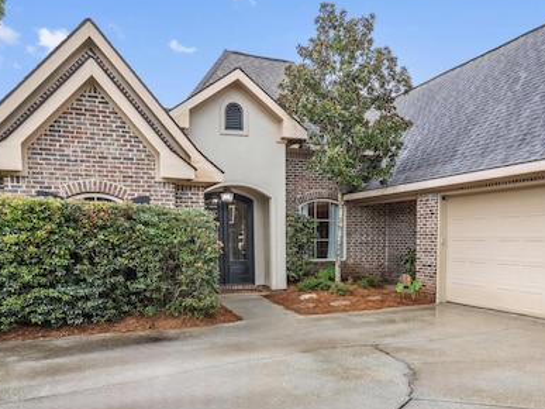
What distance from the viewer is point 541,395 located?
3.76 metres

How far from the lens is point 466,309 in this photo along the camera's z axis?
838 centimetres

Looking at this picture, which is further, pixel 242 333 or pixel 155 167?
pixel 155 167

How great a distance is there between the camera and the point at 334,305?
347 inches

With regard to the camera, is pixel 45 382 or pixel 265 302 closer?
pixel 45 382

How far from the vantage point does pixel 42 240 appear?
673 centimetres

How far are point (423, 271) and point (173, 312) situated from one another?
236 inches

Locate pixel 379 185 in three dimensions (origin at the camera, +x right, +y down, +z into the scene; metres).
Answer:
(3.05, -0.52, 11.36)

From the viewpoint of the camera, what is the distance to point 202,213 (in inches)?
307

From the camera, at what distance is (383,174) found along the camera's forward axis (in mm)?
10238

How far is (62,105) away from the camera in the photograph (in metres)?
8.60

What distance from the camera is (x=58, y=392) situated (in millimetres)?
4302

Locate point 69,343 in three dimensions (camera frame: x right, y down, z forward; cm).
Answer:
(-295, 206, 625)

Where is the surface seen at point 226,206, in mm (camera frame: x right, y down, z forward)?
(-1284, 90, 12035)

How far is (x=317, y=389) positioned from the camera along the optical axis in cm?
409

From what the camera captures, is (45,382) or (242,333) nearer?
(45,382)

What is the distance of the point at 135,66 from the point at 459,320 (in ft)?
28.0

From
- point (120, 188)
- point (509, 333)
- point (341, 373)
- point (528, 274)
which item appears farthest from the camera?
point (120, 188)

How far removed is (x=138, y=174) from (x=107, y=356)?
4471 mm

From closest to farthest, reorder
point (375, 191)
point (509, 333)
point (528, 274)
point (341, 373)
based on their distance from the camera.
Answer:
point (341, 373) → point (509, 333) → point (528, 274) → point (375, 191)

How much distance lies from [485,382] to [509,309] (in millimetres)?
4418

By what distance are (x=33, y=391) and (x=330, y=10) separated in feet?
31.3

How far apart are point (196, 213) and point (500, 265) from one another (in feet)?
20.4
